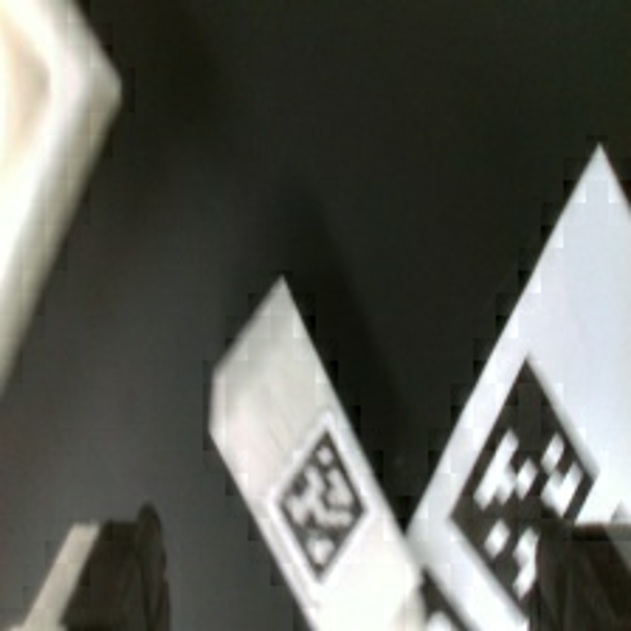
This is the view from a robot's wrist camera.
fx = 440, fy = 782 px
Estimate the distance that separates the leg at [297, 452] and the marker board at [542, 423]. Give it in cm. ~10.6 cm
what is distance of the marker board at [542, 423] to the camera
Give it in cm. ~17.5 cm
Tell me how far it is between the spot at pixel [23, 418] and the spot at pixel [314, 553]. Give it in cm. ~9.3 cm
farther from camera: the leg at [297, 452] than the spot at pixel [387, 409]? (Y/N) N
So how far away from us is the spot at pixel [184, 516] in this picture? Give it in cm. ~15.3 cm
For the log: distance between the spot at pixel [218, 263] and the spot at pixel [184, 516]? Give it in cm. ~5.1 cm
